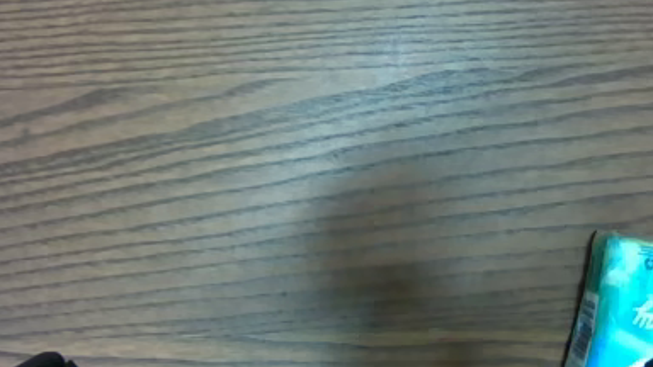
What's the depth to the spot at (624, 208)?
a: 47.5 cm
b: 23.9 cm
c: 94.4 cm
=> b
Can you estimate how far the spot at (604, 109) is from the spot at (337, 45)?
a: 23.7 cm
b: 12.4 cm
=> b
What's the depth of the spot at (388, 223) in this frame?
a: 14.5 cm
b: 25.2 cm
=> b
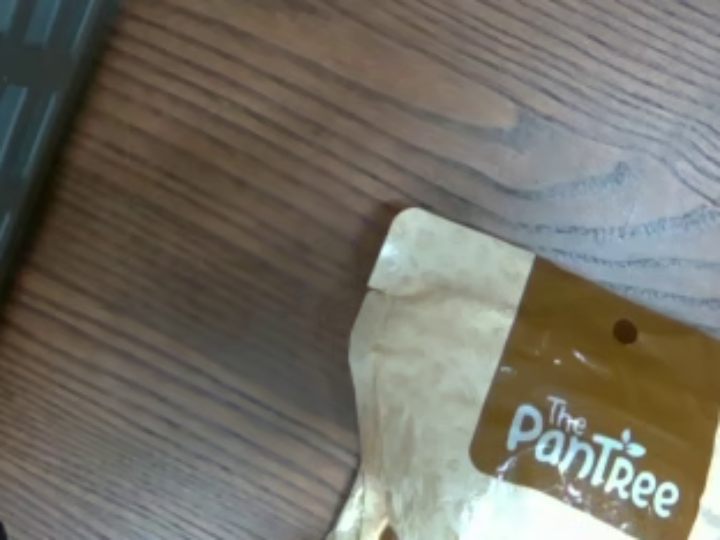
What's the depth to the spot at (638, 268)?
a: 12.5 cm
b: 24.6 cm
=> b
Can you estimate how far the spot at (183, 201) is from the spot at (158, 425)?
a: 12.4 cm
b: 19.5 cm
c: 7.9 cm
d: 5.1 cm
=> c
What's the depth of the spot at (308, 268) in this frame?
a: 18.0 cm
b: 25.3 cm
c: 12.8 cm
=> b
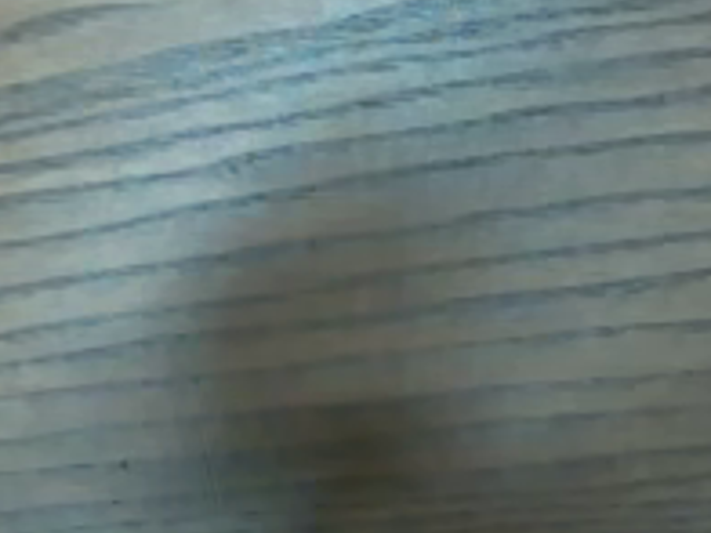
What's the depth to the spot at (462, 444)?
a: 25.7 cm
b: 38.8 cm
=> a
Can you estimate how far the spot at (121, 487) is from the spot at (462, 444)?
a: 7.5 cm
b: 2.2 cm
c: 4.1 cm
d: 13.8 cm
=> a
What's the depth of the spot at (524, 99) in this frame?
a: 15.0 cm
b: 5.4 cm
c: 25.1 cm
d: 9.0 cm
=> c
